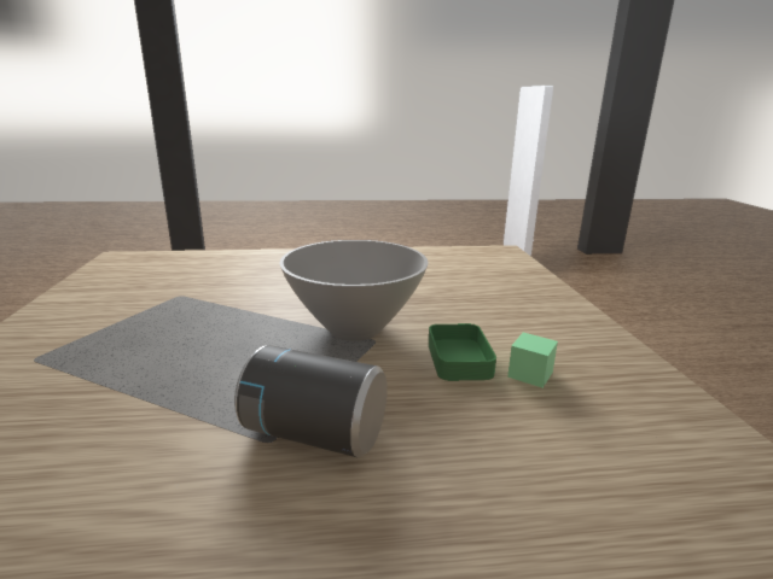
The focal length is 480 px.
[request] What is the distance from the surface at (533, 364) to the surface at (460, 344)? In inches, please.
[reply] 4.1
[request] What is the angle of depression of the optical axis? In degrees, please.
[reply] 21
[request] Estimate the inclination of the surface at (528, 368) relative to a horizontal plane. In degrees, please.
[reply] 90
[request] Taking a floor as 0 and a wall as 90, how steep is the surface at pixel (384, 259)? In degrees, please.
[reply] 64
